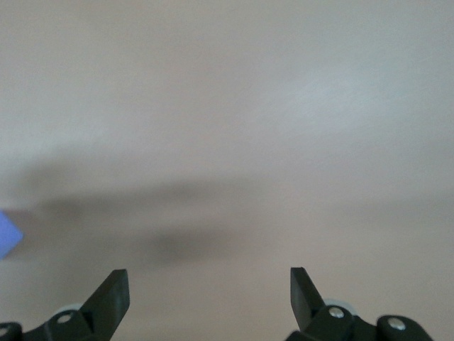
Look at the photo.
Input: Which way to the light blue block from the tool tip, left or right? Answer in JSON.
Output: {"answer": "left"}
Input: How far should the end effector advance along its axis to be level with the light blue block? Give it in millimetres. Answer in JSON.
Output: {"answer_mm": 242}
